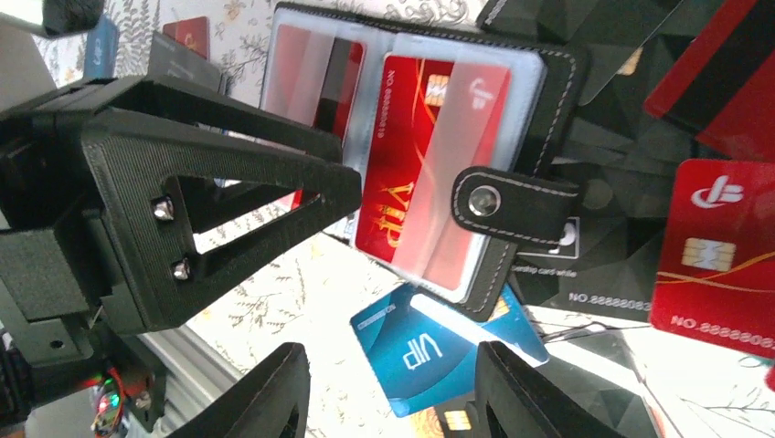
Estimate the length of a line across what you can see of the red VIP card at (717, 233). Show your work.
Real size ≈ 5.4 cm
Endpoints: (712, 342), (721, 161)
Size in pixels = √((721 - 712)² + (342 - 161)²) = 181 px
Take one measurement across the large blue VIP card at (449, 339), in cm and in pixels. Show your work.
Real size ≈ 4.2 cm
Endpoints: (433, 298), (470, 392)
Size in pixels = √((470 - 433)² + (392 - 298)²) = 101 px
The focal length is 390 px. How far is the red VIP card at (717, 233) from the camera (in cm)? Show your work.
Distance from the camera = focal length · real size / size in pixels = 390 · 5.4 / 181 = 11.6 cm
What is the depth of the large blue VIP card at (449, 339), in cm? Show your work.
Distance from the camera = focal length · real size / size in pixels = 390 · 4.2 / 101 = 16.2 cm
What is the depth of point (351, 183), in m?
0.14
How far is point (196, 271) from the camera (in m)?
0.13
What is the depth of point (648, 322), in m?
0.13
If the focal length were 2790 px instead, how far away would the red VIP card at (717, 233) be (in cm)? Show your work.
Distance from the camera = focal length · real size / size in pixels = 2790 · 5.4 / 181 = 83.2 cm
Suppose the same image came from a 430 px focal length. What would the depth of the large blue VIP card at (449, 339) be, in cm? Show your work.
Distance from the camera = focal length · real size / size in pixels = 430 · 4.2 / 101 = 17.9 cm
